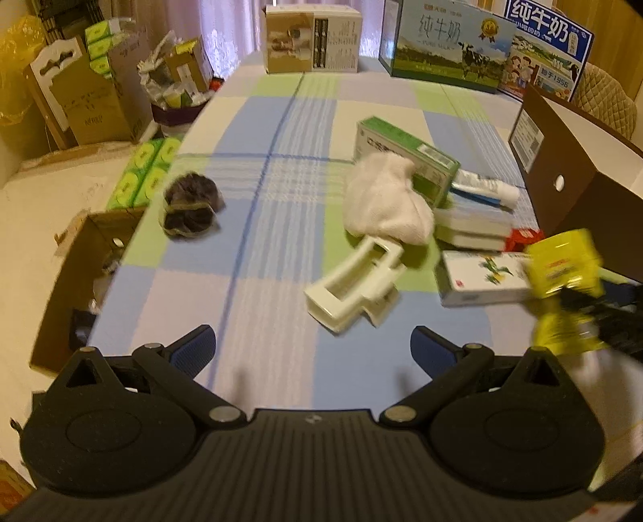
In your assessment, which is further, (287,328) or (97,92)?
(97,92)

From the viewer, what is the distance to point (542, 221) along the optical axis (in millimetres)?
290

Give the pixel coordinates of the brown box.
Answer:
(571, 173)

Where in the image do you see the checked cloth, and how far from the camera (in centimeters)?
(261, 241), 27.1 centimeters

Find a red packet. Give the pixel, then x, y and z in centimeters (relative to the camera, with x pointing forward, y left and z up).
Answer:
[525, 237], at (25.1, -21.5, 1.9)

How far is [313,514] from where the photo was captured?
35 millimetres

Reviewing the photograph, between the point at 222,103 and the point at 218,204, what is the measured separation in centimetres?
25.6

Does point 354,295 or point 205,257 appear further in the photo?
point 205,257

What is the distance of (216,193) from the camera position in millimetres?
280

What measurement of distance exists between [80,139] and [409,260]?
122.8 centimetres

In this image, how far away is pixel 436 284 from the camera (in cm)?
24.8

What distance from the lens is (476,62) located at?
48.2 cm

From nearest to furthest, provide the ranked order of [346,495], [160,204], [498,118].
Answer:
[346,495] → [160,204] → [498,118]

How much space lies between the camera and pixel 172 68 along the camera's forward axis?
81.8 cm

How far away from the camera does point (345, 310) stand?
0.666 ft

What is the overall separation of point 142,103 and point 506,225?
1245 mm

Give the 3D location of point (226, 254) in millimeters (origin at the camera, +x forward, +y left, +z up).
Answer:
(262, 78, 2)

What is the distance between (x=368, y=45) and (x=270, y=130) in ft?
3.976

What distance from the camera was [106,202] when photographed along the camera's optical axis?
2.257ft

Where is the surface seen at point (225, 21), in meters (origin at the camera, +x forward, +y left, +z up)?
(1.127, 0.447, 1.192)

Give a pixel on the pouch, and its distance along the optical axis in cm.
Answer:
(564, 262), 18.3 cm
